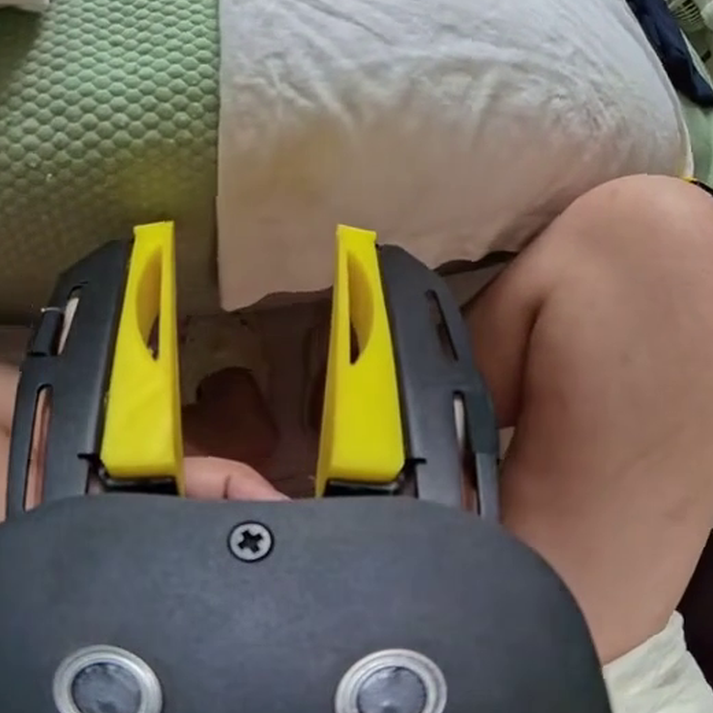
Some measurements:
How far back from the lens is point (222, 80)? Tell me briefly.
Point (222, 80) sits 0.133 meters from the camera.
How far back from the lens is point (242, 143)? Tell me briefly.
Point (242, 143) sits 0.150 meters from the camera.
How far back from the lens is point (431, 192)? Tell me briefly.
Point (431, 192) sits 0.222 meters from the camera.
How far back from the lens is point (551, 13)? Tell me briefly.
Point (551, 13) sits 0.234 meters from the camera.
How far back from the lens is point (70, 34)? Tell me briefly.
Point (70, 34) sits 0.099 meters from the camera.
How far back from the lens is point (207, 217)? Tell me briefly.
Point (207, 217) sits 0.169 meters from the camera.
